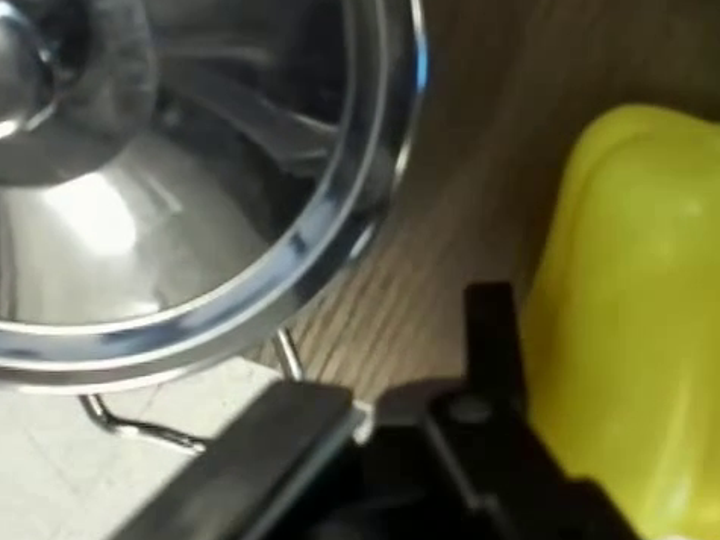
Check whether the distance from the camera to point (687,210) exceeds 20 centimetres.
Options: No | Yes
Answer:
No
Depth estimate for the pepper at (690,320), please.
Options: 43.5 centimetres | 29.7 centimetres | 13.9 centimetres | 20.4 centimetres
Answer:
13.9 centimetres
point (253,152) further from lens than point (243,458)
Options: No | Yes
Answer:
Yes
